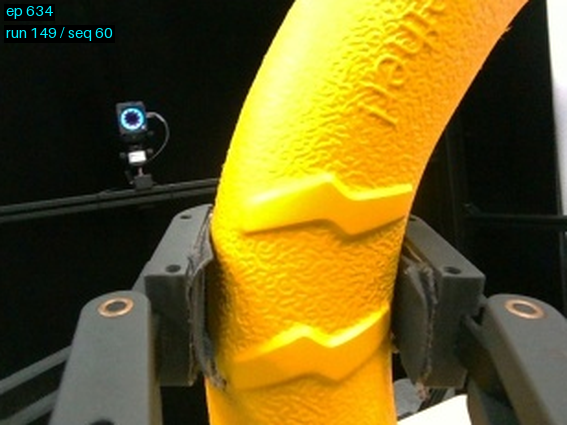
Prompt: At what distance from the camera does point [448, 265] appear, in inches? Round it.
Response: Maybe 3 inches.

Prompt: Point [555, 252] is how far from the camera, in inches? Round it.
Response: Approximately 51 inches.

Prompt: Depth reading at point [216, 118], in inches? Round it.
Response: Its depth is about 46 inches.

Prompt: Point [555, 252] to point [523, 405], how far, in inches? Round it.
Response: It's about 59 inches.

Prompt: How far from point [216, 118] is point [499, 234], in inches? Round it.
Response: Roughly 39 inches in a straight line.

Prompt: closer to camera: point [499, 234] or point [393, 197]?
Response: That's point [393, 197].

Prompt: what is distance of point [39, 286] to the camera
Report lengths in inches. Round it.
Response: Roughly 39 inches from the viewpoint.

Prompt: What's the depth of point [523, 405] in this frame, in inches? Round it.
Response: I'd estimate 2 inches.

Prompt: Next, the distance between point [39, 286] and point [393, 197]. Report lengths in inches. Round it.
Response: Looks like 45 inches.

